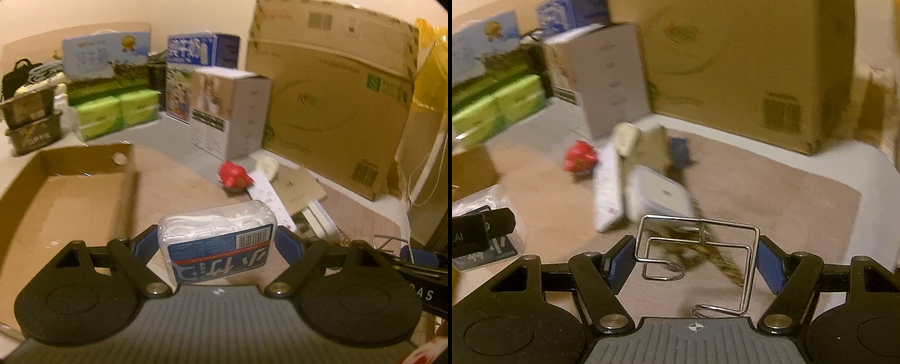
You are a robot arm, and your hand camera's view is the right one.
- more remote of the remote @ <606, 199> and the white adapter @ <661, 198>: the remote
- greater camera distance (pixel <856, 288>, the red toy @ <580, 158>): the red toy @ <580, 158>
- pixel <803, 292> depth value: 6.8 centimetres
- the white adapter @ <661, 198> to the red toy @ <580, 158> straight line: 16.1 centimetres
- pixel <753, 172>-to-pixel <579, 116> depth gap: 11.5 centimetres
- nearer item, pixel <814, 236> vs pixel <898, 67>: pixel <814, 236>
- pixel <606, 266> depth value: 9.9 centimetres
